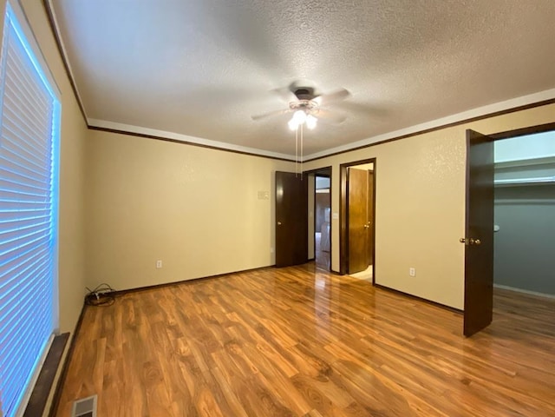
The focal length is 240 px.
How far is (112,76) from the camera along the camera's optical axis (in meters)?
2.11

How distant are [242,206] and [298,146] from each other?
1.57 metres

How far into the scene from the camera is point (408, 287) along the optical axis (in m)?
3.38

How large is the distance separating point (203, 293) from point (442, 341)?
2.91 m

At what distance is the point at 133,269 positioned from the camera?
11.3 feet

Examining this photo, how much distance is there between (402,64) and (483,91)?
1103 millimetres

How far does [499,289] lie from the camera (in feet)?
12.1

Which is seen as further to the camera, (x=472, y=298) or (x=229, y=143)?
(x=229, y=143)

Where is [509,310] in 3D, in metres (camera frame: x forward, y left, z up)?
(2.92, -2.86, -1.26)

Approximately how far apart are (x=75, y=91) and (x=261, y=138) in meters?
2.38

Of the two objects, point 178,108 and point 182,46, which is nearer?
point 182,46

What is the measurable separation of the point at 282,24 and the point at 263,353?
2483 mm

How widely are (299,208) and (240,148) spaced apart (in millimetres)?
1805

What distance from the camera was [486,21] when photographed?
145 centimetres

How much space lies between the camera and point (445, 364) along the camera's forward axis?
1912 millimetres

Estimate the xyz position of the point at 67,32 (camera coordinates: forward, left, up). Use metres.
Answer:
(1.59, 1.41, 1.18)

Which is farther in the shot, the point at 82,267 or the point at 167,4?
the point at 82,267

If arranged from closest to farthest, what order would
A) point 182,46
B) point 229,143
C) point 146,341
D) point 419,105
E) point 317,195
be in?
point 182,46, point 146,341, point 419,105, point 229,143, point 317,195

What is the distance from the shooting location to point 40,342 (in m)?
1.39

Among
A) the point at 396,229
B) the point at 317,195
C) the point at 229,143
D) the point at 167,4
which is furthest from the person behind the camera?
the point at 317,195

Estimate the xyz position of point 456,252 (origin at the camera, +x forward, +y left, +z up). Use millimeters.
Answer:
(2895, -2195, -537)

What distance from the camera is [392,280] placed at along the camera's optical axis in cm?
359

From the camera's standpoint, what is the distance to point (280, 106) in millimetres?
2699
